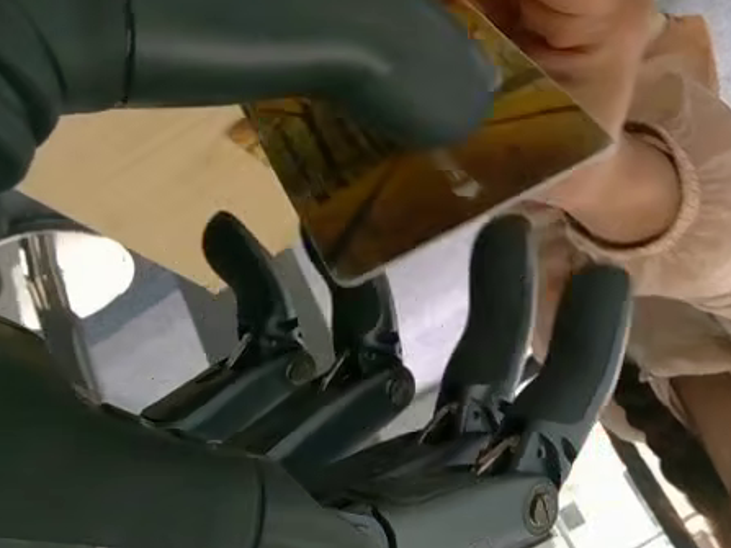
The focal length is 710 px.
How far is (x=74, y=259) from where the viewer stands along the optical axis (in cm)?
155.6

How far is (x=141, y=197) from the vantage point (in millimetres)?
496

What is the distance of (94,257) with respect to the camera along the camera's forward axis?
1.573 m

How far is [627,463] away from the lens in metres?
3.069

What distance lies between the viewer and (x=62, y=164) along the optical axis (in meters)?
0.450

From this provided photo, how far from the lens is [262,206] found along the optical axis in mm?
556

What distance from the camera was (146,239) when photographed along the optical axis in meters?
0.531

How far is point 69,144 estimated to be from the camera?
440 millimetres

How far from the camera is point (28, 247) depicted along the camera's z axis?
149.6 centimetres
